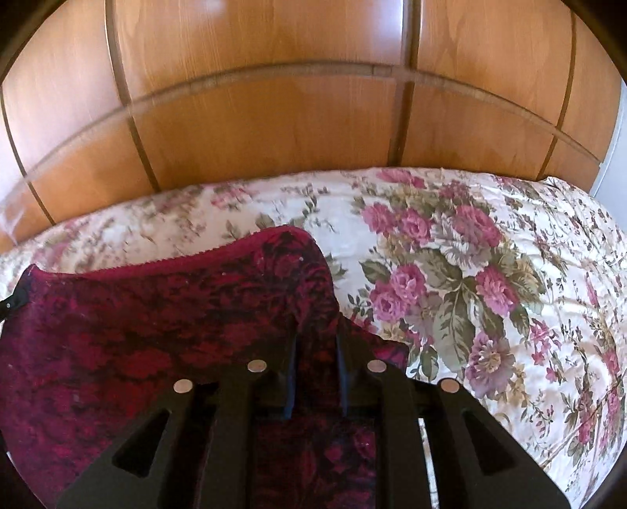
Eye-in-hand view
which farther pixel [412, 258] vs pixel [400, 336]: pixel [412, 258]
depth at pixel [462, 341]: 6.0 inches
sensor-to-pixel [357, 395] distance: 2.7 inches
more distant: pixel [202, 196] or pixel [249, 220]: pixel [202, 196]
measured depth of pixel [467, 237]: 8.5 inches
